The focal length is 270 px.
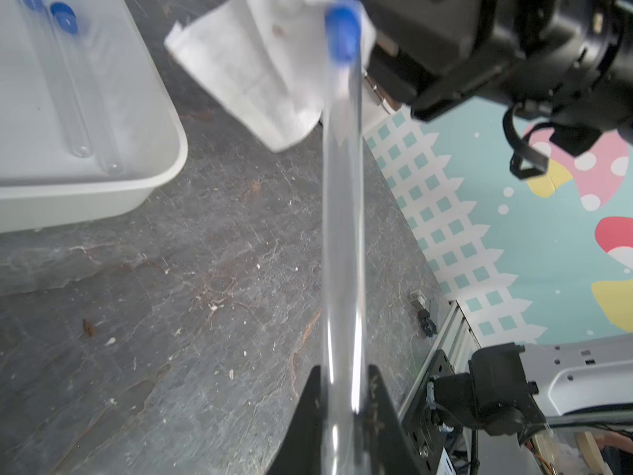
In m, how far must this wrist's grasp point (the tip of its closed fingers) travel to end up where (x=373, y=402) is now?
0.023

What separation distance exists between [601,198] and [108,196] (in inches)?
28.83

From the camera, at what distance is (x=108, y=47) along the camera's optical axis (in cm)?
25.8

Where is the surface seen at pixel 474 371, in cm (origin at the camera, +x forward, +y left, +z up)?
(35.1, -21.9, -17.3)

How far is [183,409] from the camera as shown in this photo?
20.3 centimetres

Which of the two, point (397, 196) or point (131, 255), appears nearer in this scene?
point (131, 255)

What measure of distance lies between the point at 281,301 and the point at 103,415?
0.155 m

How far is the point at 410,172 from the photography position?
67.5 centimetres

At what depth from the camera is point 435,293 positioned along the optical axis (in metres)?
0.592

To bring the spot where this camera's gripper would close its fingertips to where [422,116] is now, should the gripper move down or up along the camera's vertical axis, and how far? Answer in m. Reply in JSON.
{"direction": "up", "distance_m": 0.118}

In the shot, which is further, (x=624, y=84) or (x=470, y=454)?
(x=470, y=454)

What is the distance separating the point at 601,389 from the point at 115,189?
1.580ft

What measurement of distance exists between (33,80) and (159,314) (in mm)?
197

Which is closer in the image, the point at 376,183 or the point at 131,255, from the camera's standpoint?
the point at 131,255

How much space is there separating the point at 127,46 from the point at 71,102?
0.213 feet

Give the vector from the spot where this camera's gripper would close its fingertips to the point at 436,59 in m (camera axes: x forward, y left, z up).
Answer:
(0.013, -0.043, 0.121)

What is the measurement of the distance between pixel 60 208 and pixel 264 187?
0.203 meters

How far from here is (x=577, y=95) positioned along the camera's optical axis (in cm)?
12.2

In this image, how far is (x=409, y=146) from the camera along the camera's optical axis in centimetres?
66.7

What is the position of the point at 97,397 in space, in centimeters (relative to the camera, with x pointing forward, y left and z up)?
(17.9, 13.3, -9.2)

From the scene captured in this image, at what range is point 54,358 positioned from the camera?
0.174 meters

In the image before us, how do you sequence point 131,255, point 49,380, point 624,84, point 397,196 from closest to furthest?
1. point 624,84
2. point 49,380
3. point 131,255
4. point 397,196

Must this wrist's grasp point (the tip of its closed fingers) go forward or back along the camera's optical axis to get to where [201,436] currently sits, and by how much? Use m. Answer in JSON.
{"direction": "forward", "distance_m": 0.108}

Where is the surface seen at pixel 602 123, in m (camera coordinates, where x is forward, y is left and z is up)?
(0.131, -0.159, 0.059)

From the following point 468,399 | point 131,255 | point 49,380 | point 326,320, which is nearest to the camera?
point 326,320

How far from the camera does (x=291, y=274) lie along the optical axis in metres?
0.323

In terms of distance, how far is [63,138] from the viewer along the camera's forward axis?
8.81 inches
